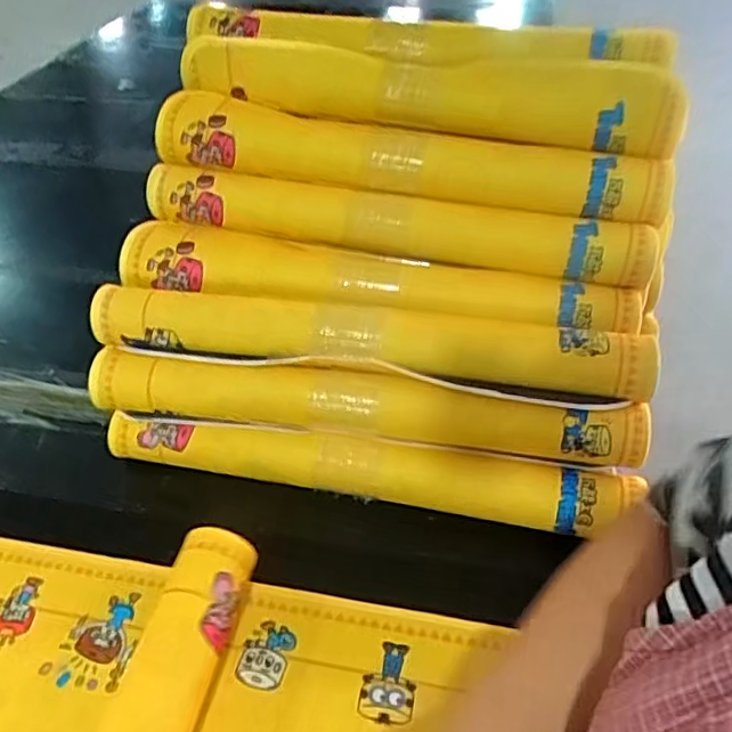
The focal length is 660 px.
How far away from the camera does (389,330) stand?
595 mm

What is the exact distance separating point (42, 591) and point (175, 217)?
389 mm

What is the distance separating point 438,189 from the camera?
0.661 meters

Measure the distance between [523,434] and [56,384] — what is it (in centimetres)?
52.5

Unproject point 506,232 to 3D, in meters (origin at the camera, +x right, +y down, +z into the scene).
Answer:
(0.138, -0.131, 0.650)

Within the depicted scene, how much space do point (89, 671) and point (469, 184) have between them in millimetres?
543

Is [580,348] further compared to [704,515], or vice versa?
[580,348]

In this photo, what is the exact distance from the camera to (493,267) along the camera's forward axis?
650 millimetres

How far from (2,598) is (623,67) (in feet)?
2.369

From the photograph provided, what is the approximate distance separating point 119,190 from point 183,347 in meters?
0.583

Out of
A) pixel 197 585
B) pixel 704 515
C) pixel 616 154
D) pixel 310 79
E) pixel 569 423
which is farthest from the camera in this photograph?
pixel 310 79

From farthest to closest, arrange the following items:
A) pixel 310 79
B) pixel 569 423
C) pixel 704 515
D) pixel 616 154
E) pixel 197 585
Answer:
1. pixel 310 79
2. pixel 616 154
3. pixel 569 423
4. pixel 197 585
5. pixel 704 515

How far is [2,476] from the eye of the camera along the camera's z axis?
68.4 centimetres

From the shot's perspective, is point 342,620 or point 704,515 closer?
point 704,515

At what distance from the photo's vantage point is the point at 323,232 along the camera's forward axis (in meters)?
0.691

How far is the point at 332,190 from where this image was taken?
0.684 m

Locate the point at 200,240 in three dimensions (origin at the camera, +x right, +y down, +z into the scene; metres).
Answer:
(-0.170, -0.129, 0.679)

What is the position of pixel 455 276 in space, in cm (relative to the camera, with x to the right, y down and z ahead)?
(8.7, -8.7, 64.7)

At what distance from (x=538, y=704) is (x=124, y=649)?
1.082 feet

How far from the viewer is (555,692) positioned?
14.83 inches

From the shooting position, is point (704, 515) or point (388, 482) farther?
point (388, 482)

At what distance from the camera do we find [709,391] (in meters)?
0.648

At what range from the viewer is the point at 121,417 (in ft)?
2.149
